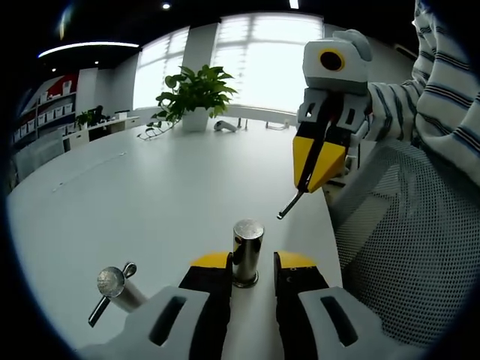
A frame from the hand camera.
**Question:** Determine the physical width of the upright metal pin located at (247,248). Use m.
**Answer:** 0.018 meters

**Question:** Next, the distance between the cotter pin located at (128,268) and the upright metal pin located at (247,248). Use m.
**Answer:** 0.075 meters

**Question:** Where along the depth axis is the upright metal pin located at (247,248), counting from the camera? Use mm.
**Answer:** 95 millimeters

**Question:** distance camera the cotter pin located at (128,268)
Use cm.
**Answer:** 5.8 centimeters

